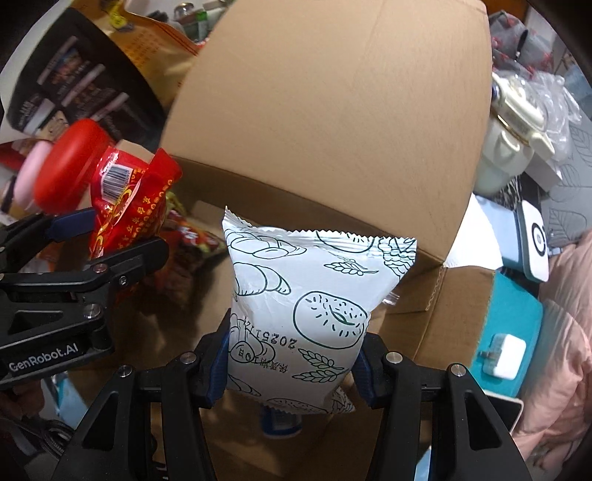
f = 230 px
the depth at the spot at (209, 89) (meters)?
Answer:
The camera sees the spot at (209, 89) at a depth of 0.130 meters.
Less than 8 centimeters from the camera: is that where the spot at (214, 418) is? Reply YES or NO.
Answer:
NO
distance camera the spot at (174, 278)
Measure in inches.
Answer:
From the lens, the spot at (174, 278) is about 6.6 inches away.
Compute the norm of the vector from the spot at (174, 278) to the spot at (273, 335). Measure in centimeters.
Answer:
The distance separating the spot at (174, 278) and the spot at (273, 335) is roughly 13.1 centimeters.
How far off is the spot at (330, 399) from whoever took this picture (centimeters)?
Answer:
The camera is separated from the spot at (330, 399) by 8.0 centimeters.
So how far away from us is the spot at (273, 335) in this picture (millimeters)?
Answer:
In this image, the depth of the spot at (273, 335) is roughly 74 millimeters.
